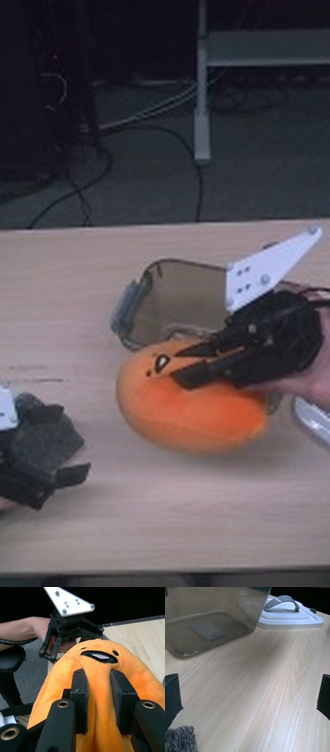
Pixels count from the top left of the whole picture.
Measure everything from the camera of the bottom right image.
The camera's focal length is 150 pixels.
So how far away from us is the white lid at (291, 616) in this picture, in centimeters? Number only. 41.7
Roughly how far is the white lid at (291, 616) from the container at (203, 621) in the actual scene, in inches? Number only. 11.1
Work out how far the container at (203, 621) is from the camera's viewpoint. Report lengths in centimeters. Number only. 21.6
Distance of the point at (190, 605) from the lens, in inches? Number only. 7.3
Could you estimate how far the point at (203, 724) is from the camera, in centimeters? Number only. 17.3
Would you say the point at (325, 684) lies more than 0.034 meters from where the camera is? Yes.
